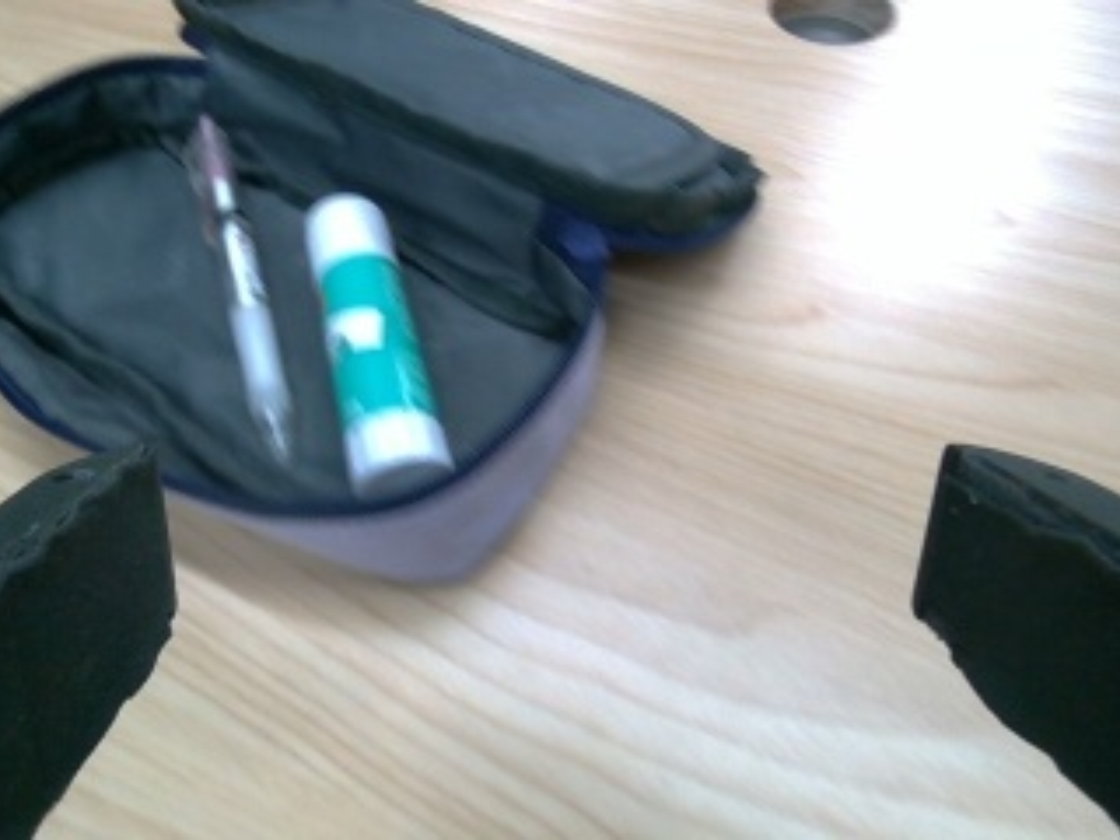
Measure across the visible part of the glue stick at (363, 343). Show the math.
Actual span ≈ 2.3 cm
Edge pixels: (329, 352), (414, 331)
Span in pixels = √((414 − 329)² + (352 − 331)²) = 88 px
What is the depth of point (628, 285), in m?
0.247
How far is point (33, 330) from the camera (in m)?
0.232
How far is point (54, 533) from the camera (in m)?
0.066
